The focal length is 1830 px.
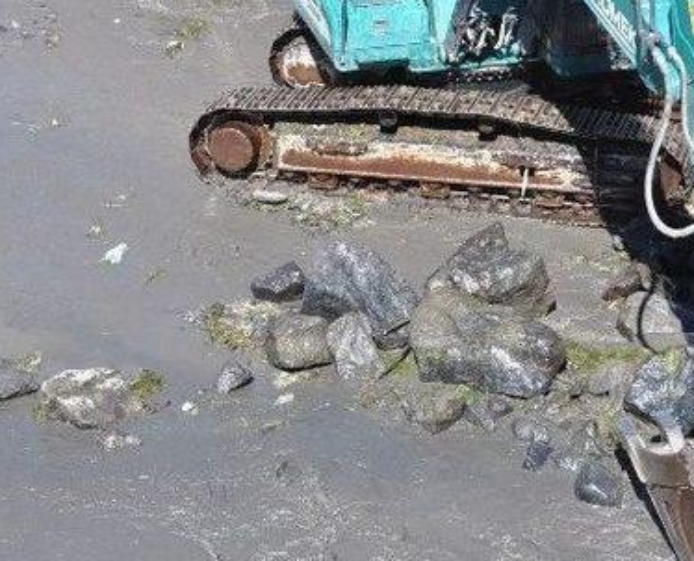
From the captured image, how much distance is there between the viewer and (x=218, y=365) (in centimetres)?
1025

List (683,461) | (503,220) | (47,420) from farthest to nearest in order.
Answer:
1. (503,220)
2. (47,420)
3. (683,461)

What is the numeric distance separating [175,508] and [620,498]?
217 centimetres

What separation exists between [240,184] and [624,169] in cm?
258

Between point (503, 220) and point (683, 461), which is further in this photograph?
point (503, 220)

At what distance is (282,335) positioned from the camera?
10.2 metres

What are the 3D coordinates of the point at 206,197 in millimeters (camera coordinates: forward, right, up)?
(12218, -932, 550)

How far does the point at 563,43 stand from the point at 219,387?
11.2ft

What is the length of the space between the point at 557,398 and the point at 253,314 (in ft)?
6.43

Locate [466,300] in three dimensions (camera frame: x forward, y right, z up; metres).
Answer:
(10.51, 0.69, -0.11)

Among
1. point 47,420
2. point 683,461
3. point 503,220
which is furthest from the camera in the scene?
point 503,220

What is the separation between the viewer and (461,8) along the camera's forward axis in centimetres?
1166

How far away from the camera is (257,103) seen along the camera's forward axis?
1230 centimetres

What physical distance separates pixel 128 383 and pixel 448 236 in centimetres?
261

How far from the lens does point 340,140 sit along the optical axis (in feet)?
39.7

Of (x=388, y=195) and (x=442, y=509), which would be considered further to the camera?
(x=388, y=195)

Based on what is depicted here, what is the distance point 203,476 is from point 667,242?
11.5 ft

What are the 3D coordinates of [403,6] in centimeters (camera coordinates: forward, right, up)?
(1192, 37, 179)

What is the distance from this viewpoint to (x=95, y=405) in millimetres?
9746

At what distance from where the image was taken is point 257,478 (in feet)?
30.4

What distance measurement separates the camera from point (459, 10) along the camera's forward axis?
11.7 metres

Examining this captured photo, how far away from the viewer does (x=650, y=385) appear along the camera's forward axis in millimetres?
9454

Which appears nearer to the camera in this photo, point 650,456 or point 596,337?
point 650,456
